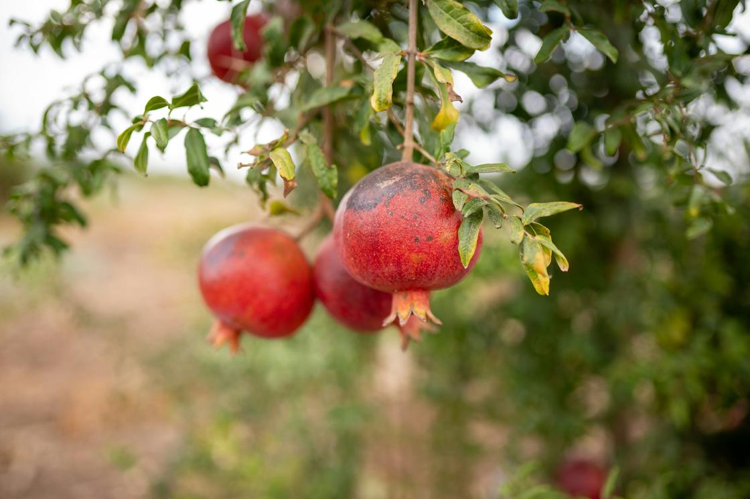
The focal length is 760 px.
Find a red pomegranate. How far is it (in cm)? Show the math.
Position in the image: (403, 235)
Edge pixels: (386, 164), (420, 319)
Apparent span = √((420 - 386)² + (319 - 164)²) = 159 px
True span ≈ 9.3 cm
Depth = focal length × true span / apparent span = 760 × 9.3 / 159 = 44.5 cm
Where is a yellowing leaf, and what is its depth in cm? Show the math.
Position in the image: (535, 264)
Edge pixels: (526, 236), (545, 294)
Apparent span = √((545 - 526)² + (294 - 236)²) = 61 px
True span ≈ 3.3 cm
Depth = focal length × true span / apparent span = 760 × 3.3 / 61 = 41.1 cm
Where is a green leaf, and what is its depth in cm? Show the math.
Position in the image: (480, 73)
Edge pixels: (445, 64), (513, 81)
Apparent span = √((513 - 445)² + (81 - 64)²) = 70 px
True span ≈ 4.7 cm
Depth = focal length × true span / apparent span = 760 × 4.7 / 70 = 51.0 cm
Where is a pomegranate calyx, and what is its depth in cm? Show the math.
Position in the image: (411, 307)
Edge pixels: (391, 310), (429, 306)
Apparent span = √((429 - 391)² + (310 - 306)²) = 38 px
True span ≈ 2.4 cm
Depth = focal length × true span / apparent span = 760 × 2.4 / 38 = 48.0 cm
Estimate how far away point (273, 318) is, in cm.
56.2
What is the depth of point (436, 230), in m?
0.438
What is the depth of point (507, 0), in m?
0.472
